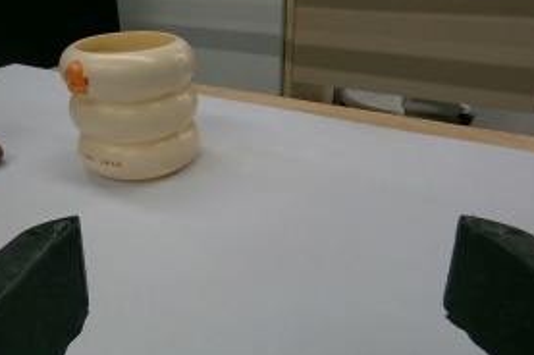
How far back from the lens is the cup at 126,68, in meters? 0.287 m, roughly.
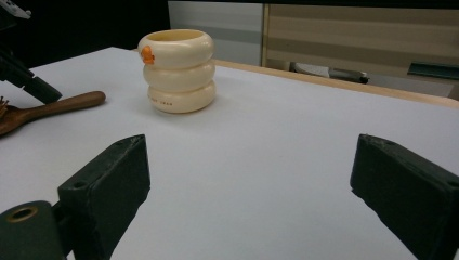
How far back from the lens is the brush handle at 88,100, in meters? 0.353 m, roughly.
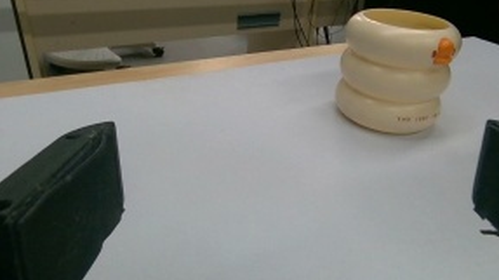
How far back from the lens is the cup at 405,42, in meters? 0.311 m, roughly.
